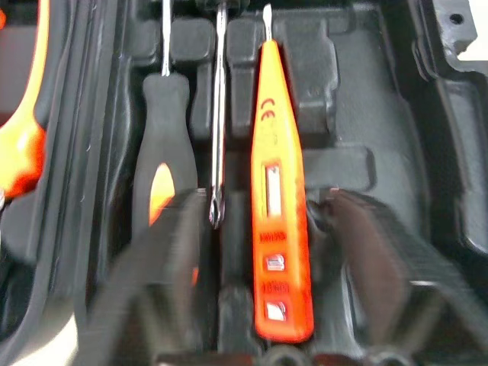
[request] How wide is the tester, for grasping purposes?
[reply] 0.7 in wide.
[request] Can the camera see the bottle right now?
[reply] nope
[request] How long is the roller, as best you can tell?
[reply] There isn't a roller in this view.
